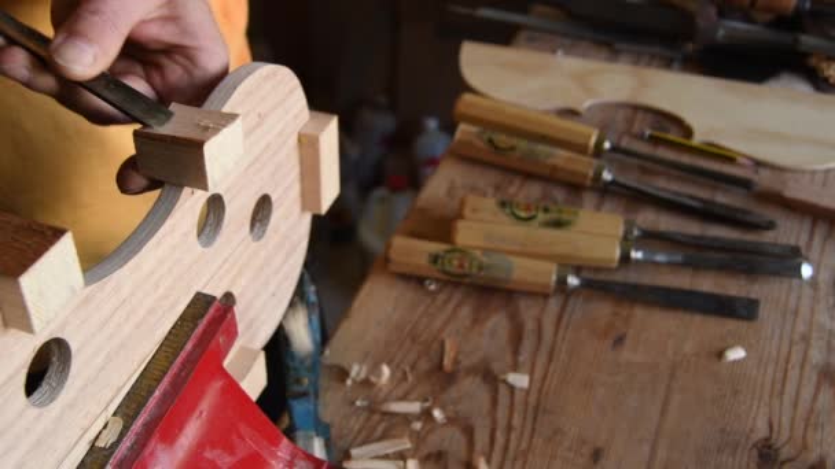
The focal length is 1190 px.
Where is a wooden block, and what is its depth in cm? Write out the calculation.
Pixel: (191, 148)
Edges: (136, 157), (242, 140)
Apparent size = sqrt((242 - 136)^2 + (157 - 140)^2) = 107 px
True size ≈ 5.4 cm
Depth = focal length * true size / apparent size = 1190 * 5.4 / 107 = 60.1 cm
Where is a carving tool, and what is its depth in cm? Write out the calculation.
Pixel: (547, 277)
Edges: (387, 253), (758, 310)
Apparent size = sqrt((758 - 387)^2 + (310 - 253)^2) = 375 px
True size ≈ 25.7 cm
Depth = focal length * true size / apparent size = 1190 * 25.7 / 375 = 81.6 cm
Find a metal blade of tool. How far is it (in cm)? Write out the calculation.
Pixel: (675, 298)
Edges: (567, 280), (758, 311)
Apparent size = sqrt((758 - 567)^2 + (311 - 280)^2) = 193 px
True size ≈ 13.2 cm
Depth = focal length * true size / apparent size = 1190 * 13.2 / 193 = 81.4 cm
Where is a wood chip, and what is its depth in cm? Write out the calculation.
Pixel: (381, 449)
Edges: (350, 454), (411, 442)
Apparent size = sqrt((411 - 350)^2 + (454 - 442)^2) = 62 px
True size ≈ 3.7 cm
Depth = focal length * true size / apparent size = 1190 * 3.7 / 62 = 71.0 cm
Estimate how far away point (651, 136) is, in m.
0.967
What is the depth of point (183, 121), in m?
0.608
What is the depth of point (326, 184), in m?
0.734
